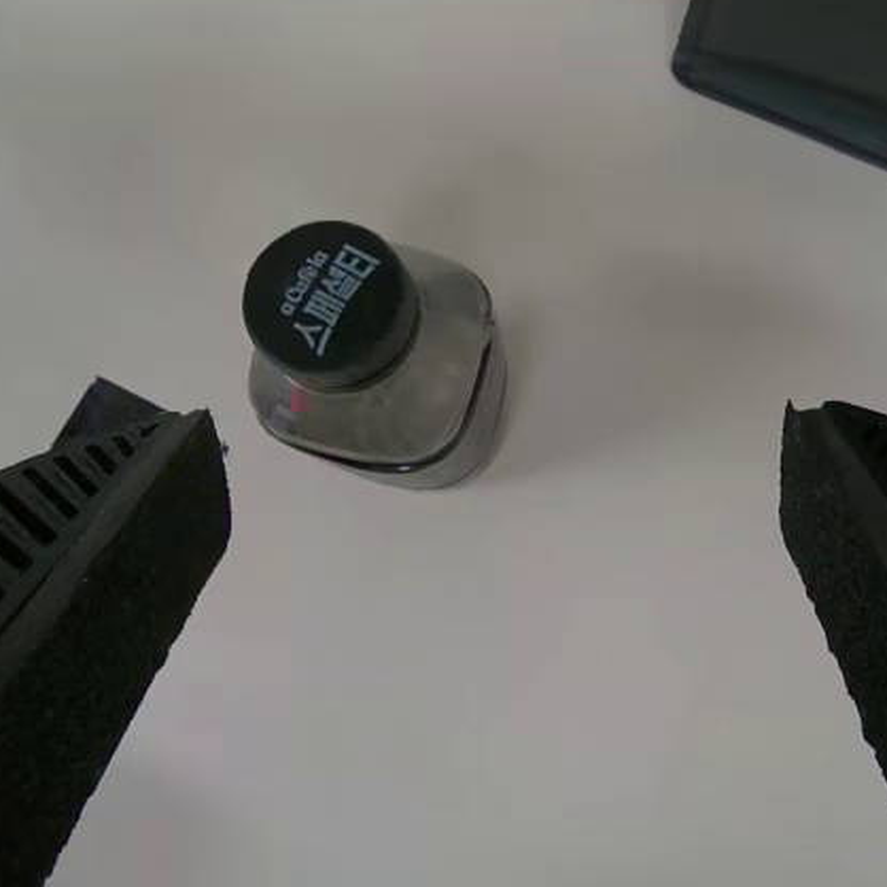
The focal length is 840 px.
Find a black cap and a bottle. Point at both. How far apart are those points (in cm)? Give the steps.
Black cap: at (329, 302), depth ≈ 19.5 cm
Bottle: at (376, 361), depth ≈ 19.7 cm
Offset across the image ≈ 1.7 cm
Depth offset = 19.7 − 19.5 = 0.2 cm
Distance = √(offset across the image² + depth offset²) = √(1.7² + 0.2²) = 1.7 cm
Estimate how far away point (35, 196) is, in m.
0.381
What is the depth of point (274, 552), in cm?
34.3
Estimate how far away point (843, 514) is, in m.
0.095
